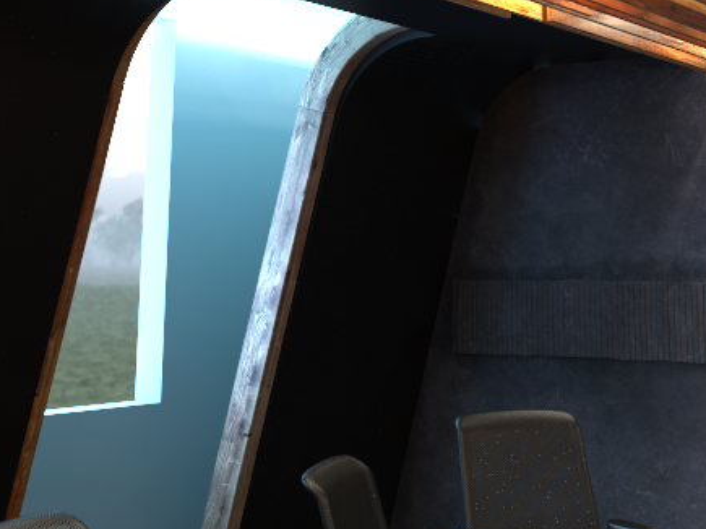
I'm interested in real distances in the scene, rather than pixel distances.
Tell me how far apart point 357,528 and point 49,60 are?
2.63 metres

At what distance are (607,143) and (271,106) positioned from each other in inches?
87.7

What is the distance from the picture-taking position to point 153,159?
28.5 ft

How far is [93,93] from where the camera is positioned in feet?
21.1

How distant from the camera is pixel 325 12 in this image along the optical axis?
985 cm

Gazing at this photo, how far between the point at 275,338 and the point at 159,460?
3.64ft

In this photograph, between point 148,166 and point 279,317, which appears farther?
point 148,166

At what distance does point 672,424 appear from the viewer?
8.47m

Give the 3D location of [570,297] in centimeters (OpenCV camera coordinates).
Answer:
(131, 20, 881)

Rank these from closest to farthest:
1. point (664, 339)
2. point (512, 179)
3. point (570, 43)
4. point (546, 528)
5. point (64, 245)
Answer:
point (546, 528) < point (64, 245) < point (570, 43) < point (664, 339) < point (512, 179)

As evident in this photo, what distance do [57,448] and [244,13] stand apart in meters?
2.91

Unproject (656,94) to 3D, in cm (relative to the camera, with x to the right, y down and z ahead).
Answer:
(182, -99, 849)

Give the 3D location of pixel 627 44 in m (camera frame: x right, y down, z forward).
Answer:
(1.37, -1.08, 7.04)

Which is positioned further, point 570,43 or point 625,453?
point 625,453

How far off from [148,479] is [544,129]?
3.11 metres

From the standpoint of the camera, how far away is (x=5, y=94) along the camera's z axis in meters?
6.04

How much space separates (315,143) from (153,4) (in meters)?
1.80

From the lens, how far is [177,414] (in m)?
8.73

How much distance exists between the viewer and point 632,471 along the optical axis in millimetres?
8617

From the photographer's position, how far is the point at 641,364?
8575 millimetres

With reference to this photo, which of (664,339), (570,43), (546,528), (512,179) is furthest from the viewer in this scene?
(512,179)

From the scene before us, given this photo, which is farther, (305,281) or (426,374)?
(426,374)

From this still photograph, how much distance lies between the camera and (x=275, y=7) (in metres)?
9.41
